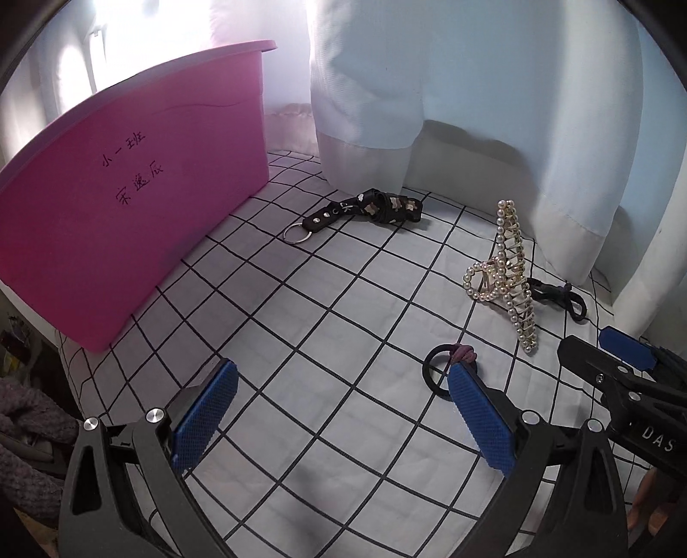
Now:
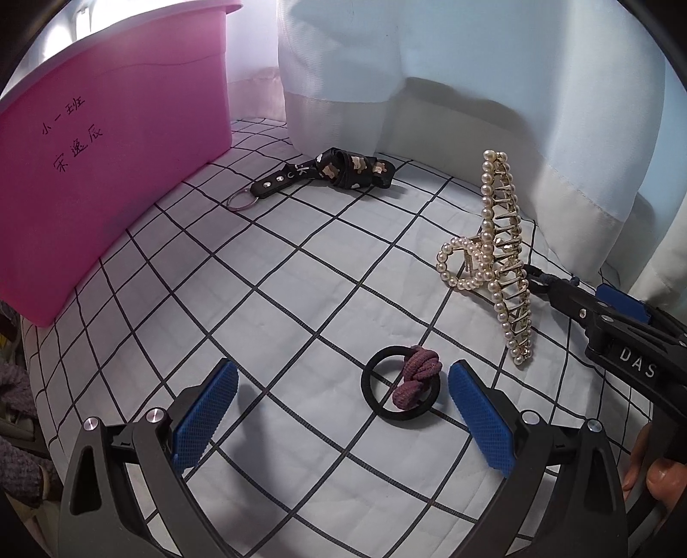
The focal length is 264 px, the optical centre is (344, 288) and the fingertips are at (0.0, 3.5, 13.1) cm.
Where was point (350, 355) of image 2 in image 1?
[412, 354]
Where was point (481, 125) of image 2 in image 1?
[489, 162]
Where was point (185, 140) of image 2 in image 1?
[232, 177]
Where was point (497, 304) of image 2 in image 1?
[509, 310]
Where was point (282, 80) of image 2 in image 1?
[316, 120]
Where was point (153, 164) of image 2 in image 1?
[206, 199]
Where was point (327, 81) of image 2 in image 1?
[365, 129]
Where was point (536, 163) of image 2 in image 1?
[534, 193]
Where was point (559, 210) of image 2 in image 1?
[553, 231]
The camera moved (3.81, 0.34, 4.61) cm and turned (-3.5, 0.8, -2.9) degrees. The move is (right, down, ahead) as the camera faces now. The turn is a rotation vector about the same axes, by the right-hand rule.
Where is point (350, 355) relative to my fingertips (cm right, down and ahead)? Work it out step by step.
In image 1: (412, 354)
Lens distortion: too large to triangulate
Estimated depth ≈ 12.8 cm
Right of the camera ≈ 0.3 cm
Down from the camera ≈ 3.4 cm
From the fingertips = (right, down, depth) − fingertips = (0.3, 3.4, 12.8) − (0.0, 3.5, 13.1) = (0.3, -0.1, -0.3) cm
Is that point where the fingertips would close? yes
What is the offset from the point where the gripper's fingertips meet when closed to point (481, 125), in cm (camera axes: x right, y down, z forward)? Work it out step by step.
In image 1: (489, 162)
Lens distortion: too large to triangulate
Estimated depth ≈ 18.4 cm
Right of the camera ≈ 12.7 cm
Down from the camera ≈ -15.0 cm
From the fingertips = (right, down, depth) − fingertips = (12.7, -15.0, 18.4) − (0.0, 3.5, 13.1) = (12.7, -18.5, 5.3) cm
Is that point where the fingertips would close? no
